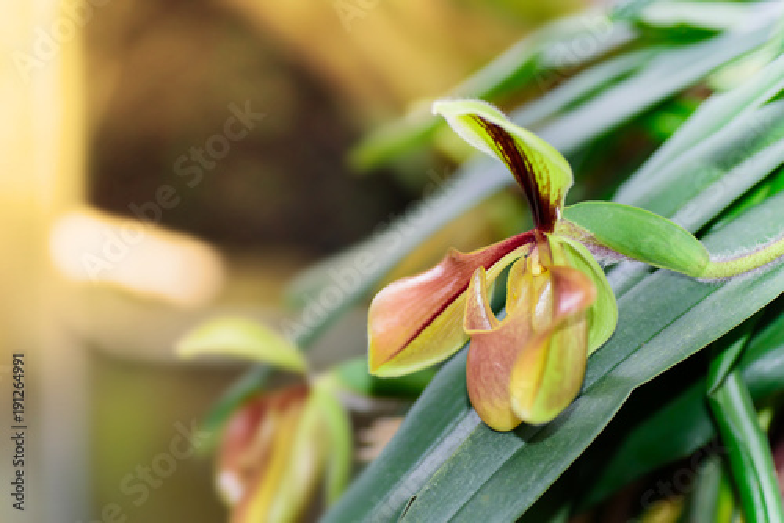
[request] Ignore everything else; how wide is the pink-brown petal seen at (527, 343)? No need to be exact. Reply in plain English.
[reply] It's about 3 cm across.
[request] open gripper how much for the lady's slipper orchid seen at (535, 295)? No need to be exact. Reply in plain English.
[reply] Around 8 cm across.
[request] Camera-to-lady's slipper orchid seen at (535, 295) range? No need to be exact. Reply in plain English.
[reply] It's about 25 cm away.
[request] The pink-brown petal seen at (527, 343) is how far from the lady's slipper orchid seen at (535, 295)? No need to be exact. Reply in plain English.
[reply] Looks like 2 cm.
